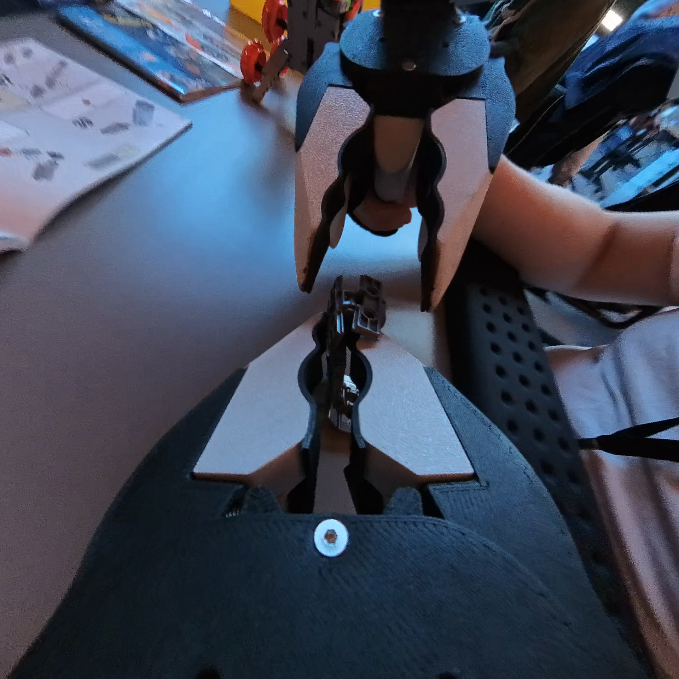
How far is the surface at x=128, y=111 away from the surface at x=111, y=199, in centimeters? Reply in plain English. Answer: Somewhere around 10.8 centimeters.
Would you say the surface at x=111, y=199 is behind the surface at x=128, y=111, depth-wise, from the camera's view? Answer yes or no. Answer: no
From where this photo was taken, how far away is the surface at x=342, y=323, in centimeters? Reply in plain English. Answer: 11.2 centimeters, roughly.
